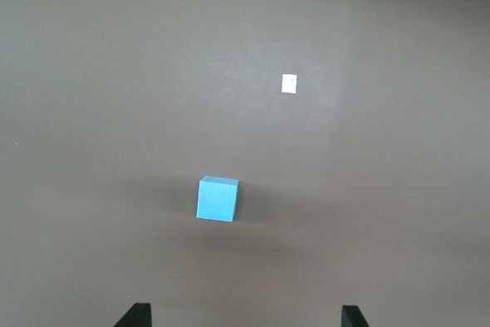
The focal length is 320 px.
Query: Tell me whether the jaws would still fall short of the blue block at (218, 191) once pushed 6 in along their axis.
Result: Yes.
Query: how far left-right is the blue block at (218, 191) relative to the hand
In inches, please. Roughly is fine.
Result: left 3
